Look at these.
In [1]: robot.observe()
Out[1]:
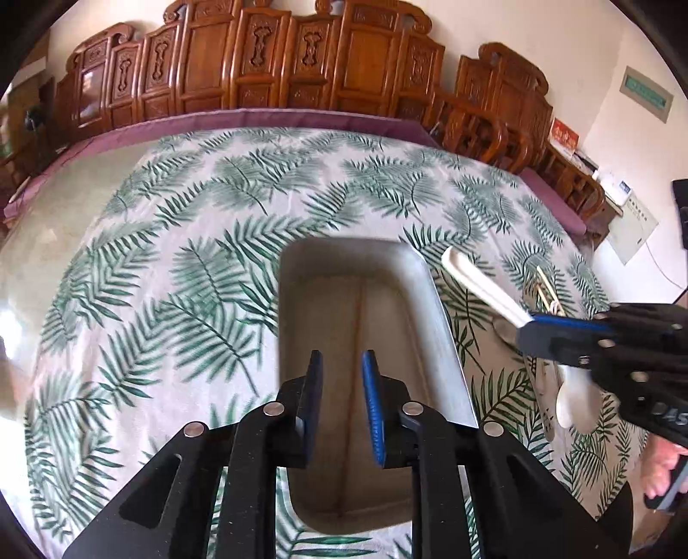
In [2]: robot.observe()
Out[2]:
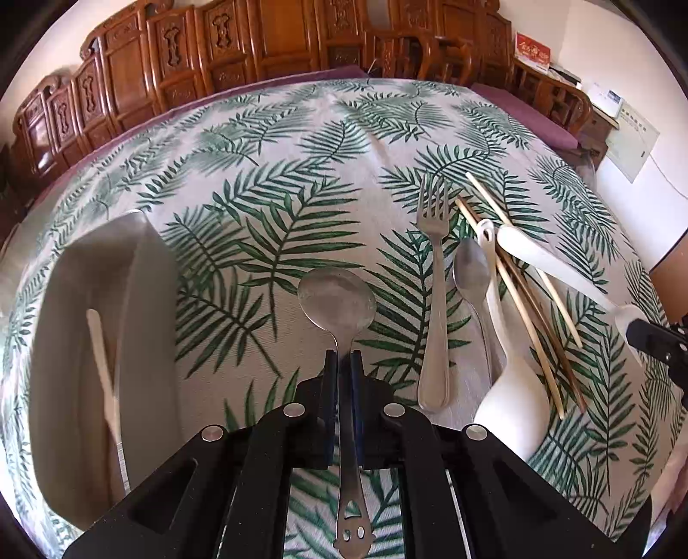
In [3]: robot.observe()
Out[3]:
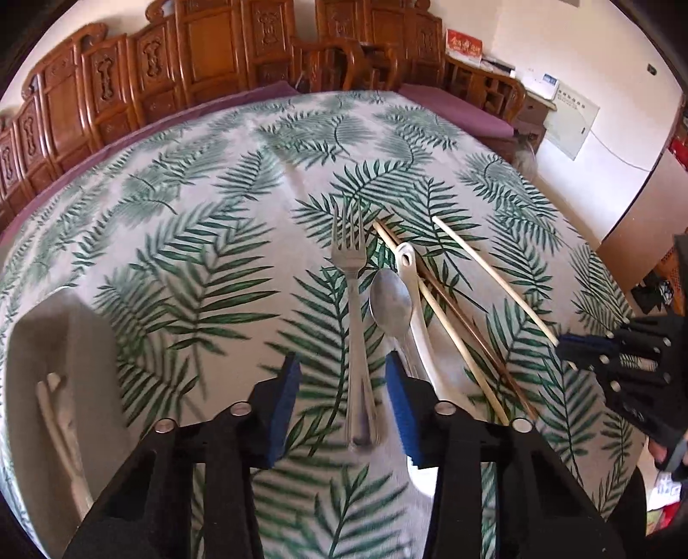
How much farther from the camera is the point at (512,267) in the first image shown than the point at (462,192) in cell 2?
0.11 m
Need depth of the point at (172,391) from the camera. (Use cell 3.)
0.14 m
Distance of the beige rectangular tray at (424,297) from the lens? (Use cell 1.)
0.22 m
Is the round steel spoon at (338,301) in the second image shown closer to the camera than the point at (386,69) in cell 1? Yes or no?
yes
